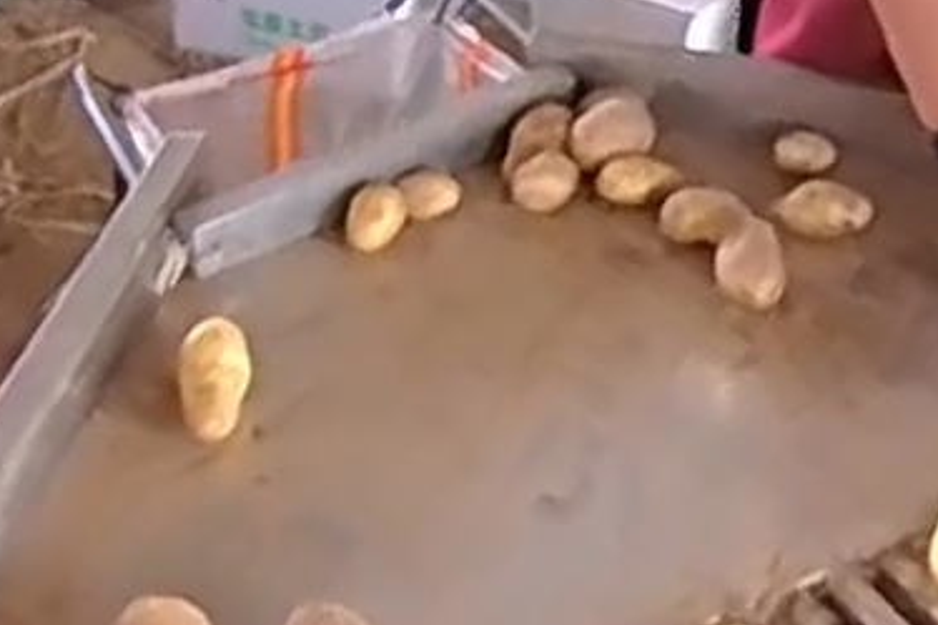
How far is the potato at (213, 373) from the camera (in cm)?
89.5
